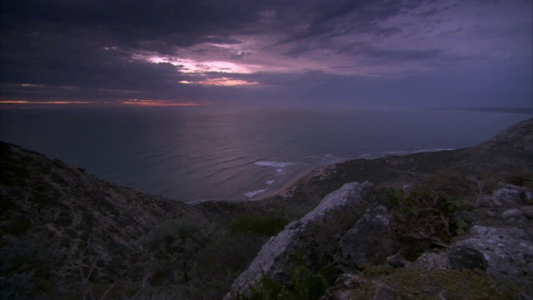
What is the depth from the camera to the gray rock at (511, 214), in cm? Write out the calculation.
Edge pixels: (501, 214), (524, 213)
Real span parallel to the image plane ≈ 34.8 cm
Span in pixels = √((524 − 501)² + (214 − 213)²) = 23 px
Focal length ≈ 250 px
Depth = focal length × real span / span in pixels = 250 × 34.8 / 23 = 378.3 cm
